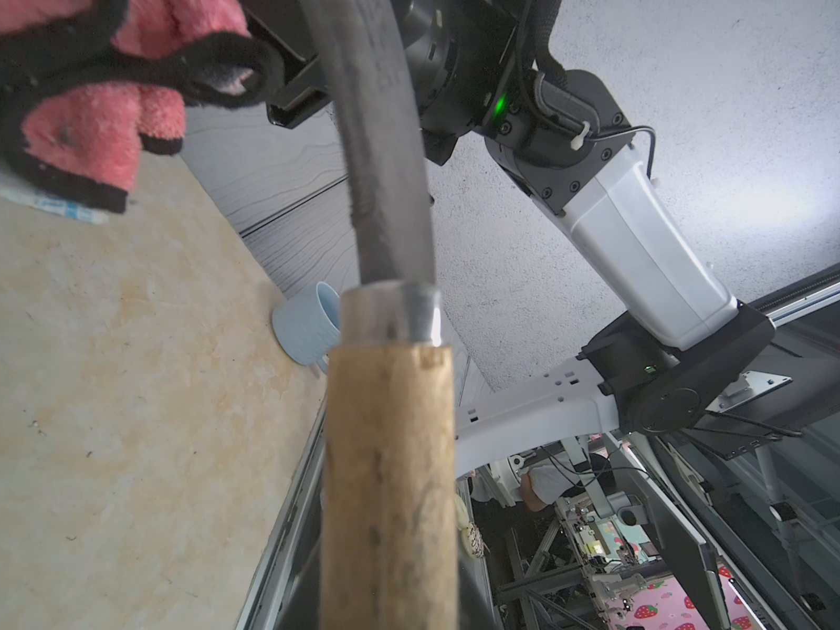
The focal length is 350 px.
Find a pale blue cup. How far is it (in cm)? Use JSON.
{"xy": [307, 318], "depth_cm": 50.1}
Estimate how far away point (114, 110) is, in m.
0.083
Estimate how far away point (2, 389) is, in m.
0.225
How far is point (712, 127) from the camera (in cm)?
49.2
